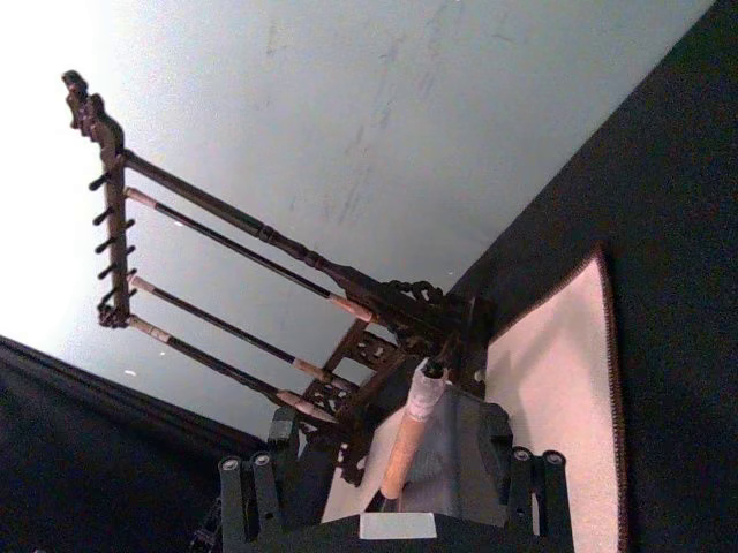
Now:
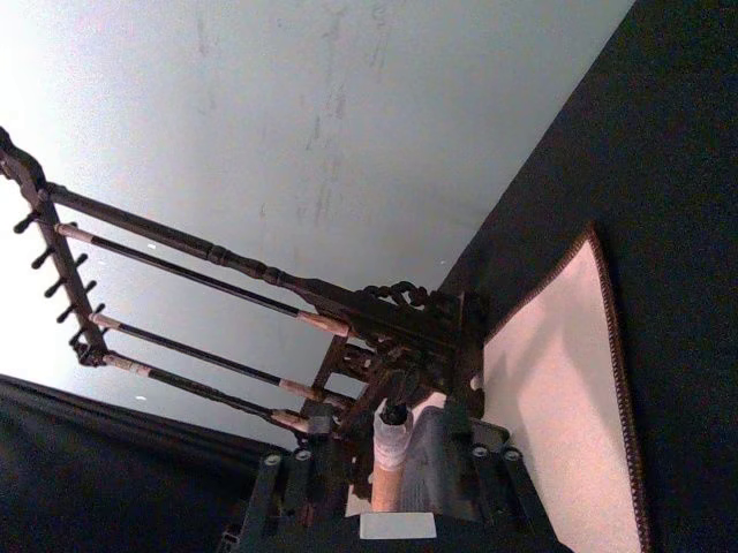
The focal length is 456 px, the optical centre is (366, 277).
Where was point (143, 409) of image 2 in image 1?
[128, 384]
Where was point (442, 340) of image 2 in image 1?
[453, 335]
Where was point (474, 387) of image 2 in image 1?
[477, 379]
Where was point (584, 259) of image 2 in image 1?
[589, 274]
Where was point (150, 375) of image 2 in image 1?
[169, 341]
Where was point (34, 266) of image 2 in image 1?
[94, 223]
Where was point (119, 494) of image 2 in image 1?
[96, 465]
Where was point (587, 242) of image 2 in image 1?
[594, 260]
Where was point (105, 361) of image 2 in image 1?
[128, 323]
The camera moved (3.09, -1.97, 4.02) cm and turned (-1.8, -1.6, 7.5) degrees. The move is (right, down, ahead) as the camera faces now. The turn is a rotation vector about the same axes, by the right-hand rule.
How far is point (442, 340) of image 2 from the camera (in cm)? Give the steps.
In image 1: (453, 335)
Lens distortion: small
With the camera's turn undone = (453, 335) rotated by (1.8, 1.6, -7.5) degrees = (472, 308)
Shift in y = 308 - 340 = -32 px
Pixels from centre = 308 - 277 = 31 px
Depth = (focal length * move down - pixels from centre * move ahead) / shift = (456 * (-1.97) - 31 * 4.02) / (-32) = (-898.32 - 124.62) / (-32) = -1022.94 / (-32) = 32.0 cm
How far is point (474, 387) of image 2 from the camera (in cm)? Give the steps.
In image 1: (477, 379)
Lens distortion: small
With the camera's turn undone = (477, 379) rotated by (1.8, 1.6, -7.5) degrees = (501, 349)
Shift in y = 349 - 387 = -38 px
Pixels from centre = 349 - 277 = 72 px
Depth = (focal length * move down - pixels from centre * move ahead) / shift = (456 * (-1.97) - 72 * 4.02) / (-38) = (-898.32 - 289.44) / (-38) = -1187.76 / (-38) = 31.3 cm
